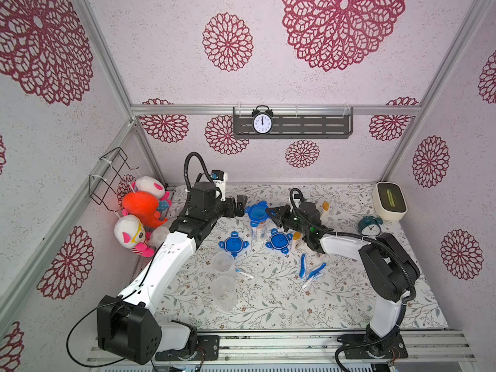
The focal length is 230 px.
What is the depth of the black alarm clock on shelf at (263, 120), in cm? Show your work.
Edge pixels: (263, 105), (263, 134)
Real span ~ 12.1 cm
Apparent span = 134 - 105 = 29 px
Distance from the camera = focal length * real span / apparent span = 230 * 12.1 / 29 = 96.0 cm
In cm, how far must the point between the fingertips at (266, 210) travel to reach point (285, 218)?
10.6
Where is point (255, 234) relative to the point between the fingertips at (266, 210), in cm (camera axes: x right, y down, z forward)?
-4.3, 10.3, 6.9
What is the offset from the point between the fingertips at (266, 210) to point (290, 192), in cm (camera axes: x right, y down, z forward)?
8.1, -6.4, -11.3
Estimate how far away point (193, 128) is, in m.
1.030
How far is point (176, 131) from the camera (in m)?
1.040
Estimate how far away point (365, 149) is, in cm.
113.5
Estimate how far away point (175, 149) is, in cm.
111.4
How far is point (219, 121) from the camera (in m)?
1.007
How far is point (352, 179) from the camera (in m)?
1.276
